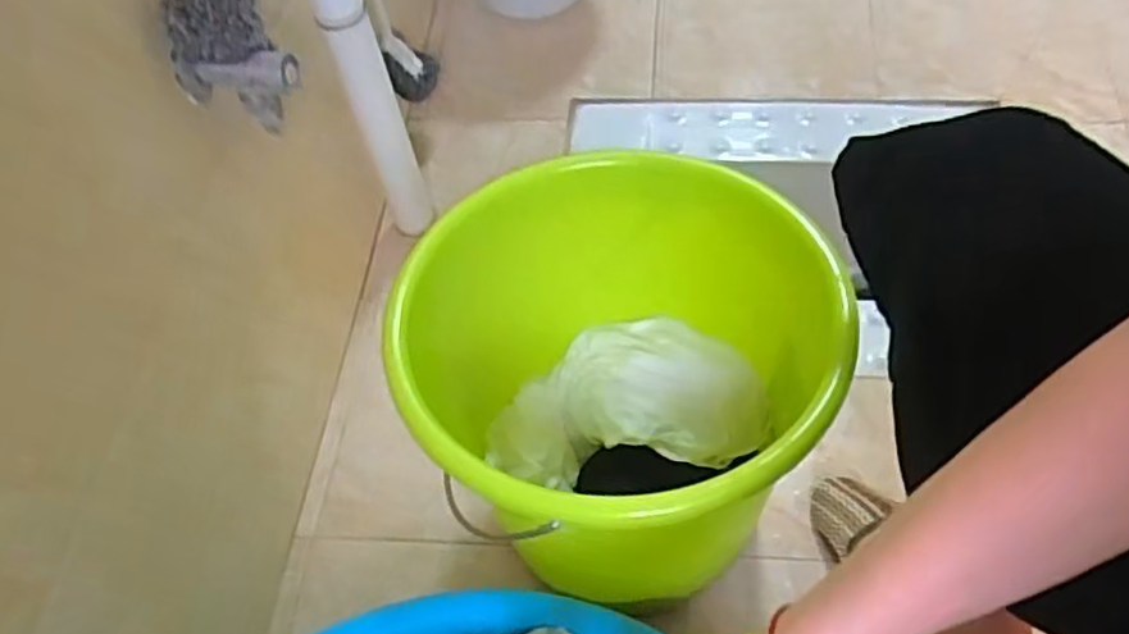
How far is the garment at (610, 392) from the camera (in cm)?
78.3
